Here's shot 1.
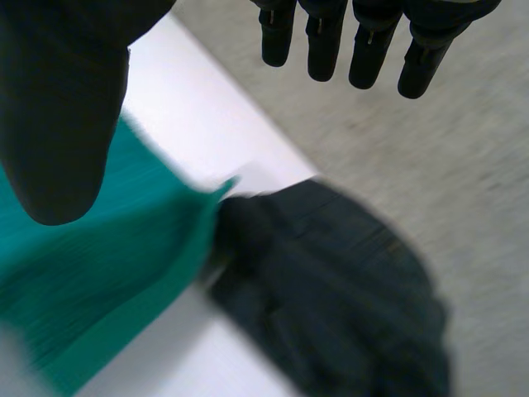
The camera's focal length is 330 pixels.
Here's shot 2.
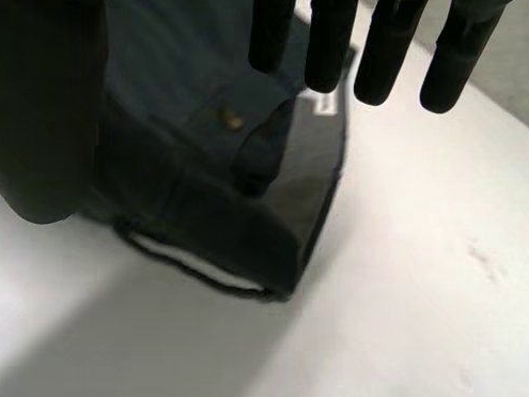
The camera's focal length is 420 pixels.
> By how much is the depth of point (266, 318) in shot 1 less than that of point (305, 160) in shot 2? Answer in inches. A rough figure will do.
3 inches
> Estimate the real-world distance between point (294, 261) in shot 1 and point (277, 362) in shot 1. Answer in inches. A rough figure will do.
3 inches
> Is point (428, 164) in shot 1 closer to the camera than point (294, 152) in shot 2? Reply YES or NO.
NO
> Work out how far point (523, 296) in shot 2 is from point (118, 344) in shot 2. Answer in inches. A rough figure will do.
12 inches
